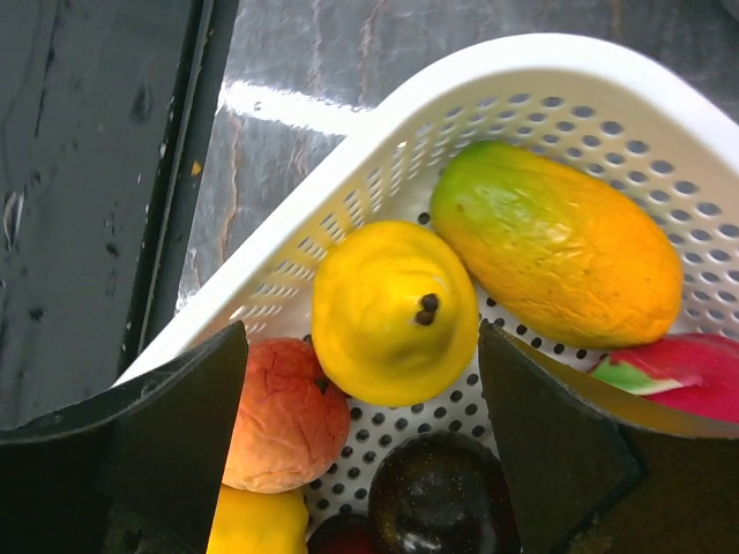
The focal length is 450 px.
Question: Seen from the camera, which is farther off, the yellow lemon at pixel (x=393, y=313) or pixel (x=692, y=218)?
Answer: pixel (x=692, y=218)

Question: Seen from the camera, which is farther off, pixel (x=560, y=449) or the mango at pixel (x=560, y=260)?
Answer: the mango at pixel (x=560, y=260)

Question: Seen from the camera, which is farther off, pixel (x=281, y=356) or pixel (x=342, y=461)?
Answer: pixel (x=342, y=461)

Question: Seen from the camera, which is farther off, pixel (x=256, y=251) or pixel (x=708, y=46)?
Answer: pixel (x=708, y=46)

